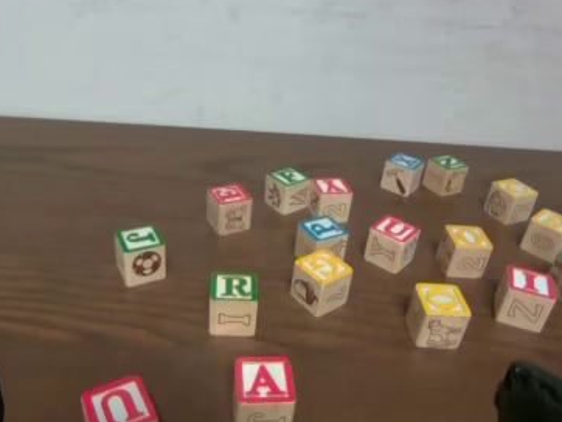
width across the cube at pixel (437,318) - 4.0 cm.
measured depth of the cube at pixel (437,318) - 31.6 cm.
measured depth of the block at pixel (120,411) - 24.2 cm.
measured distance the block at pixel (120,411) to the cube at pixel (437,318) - 19.7 cm.
